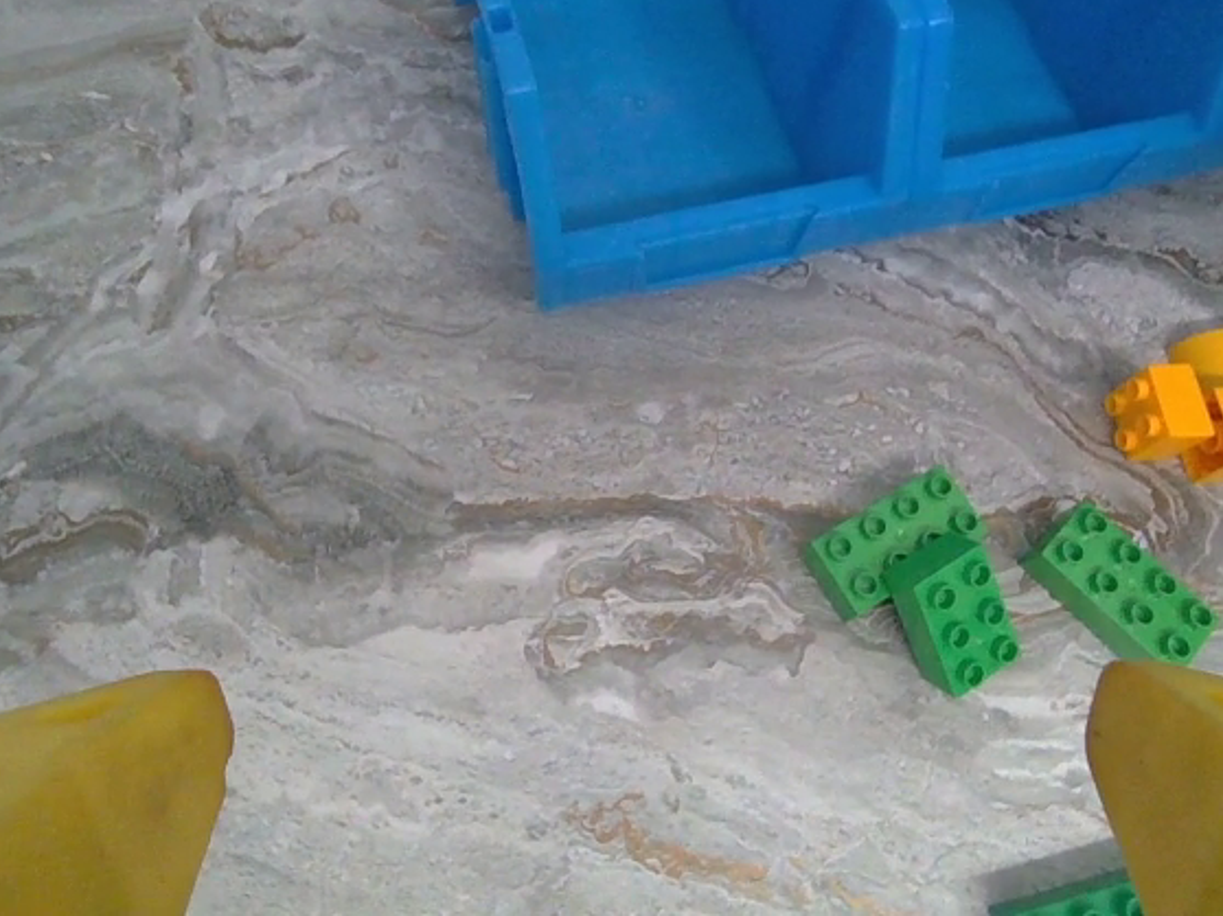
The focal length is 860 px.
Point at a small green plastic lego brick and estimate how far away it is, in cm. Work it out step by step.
Location: (1145, 614)
Edge pixels: (1090, 627), (1152, 559)
Apparent size = sqrt((1152 - 1090)**2 + (627 - 559)**2) = 92 px
True size ~ 3.5 cm
Depth = focal length * true size / apparent size = 860 * 3.5 / 92 = 32.7 cm
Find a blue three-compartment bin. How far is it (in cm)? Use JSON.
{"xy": [746, 66], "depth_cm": 43.1}
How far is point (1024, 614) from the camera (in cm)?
33.5
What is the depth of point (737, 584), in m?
0.333
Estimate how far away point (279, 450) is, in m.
0.341
